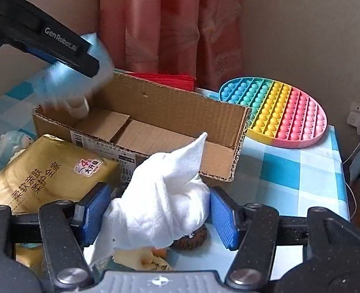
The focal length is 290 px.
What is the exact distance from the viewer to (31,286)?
5.1 centimetres

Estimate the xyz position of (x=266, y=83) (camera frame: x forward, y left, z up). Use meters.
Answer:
(0.550, -0.169, 0.121)

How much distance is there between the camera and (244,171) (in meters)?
0.372

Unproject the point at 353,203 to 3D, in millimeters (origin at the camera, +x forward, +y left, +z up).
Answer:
(945, -648, -223)

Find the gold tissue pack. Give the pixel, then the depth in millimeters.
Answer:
(52, 180), 241 millimeters

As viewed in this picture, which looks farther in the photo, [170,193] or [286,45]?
[286,45]

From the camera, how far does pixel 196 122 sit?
38.8 centimetres

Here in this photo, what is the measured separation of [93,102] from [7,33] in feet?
0.914

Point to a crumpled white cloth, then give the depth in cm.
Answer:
[166,199], 12.4 cm

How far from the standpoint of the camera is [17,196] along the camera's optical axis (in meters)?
0.220

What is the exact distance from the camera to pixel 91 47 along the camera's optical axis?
203 mm

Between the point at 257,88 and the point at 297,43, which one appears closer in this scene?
the point at 257,88

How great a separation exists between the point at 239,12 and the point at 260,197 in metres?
0.855

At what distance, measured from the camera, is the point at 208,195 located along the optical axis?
5.24 inches

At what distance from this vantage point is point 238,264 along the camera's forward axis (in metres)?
0.065

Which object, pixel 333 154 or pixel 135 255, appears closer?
pixel 135 255

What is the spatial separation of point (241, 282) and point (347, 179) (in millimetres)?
1155

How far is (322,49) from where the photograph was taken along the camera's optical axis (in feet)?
3.259

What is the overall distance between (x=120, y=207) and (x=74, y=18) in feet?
1.931
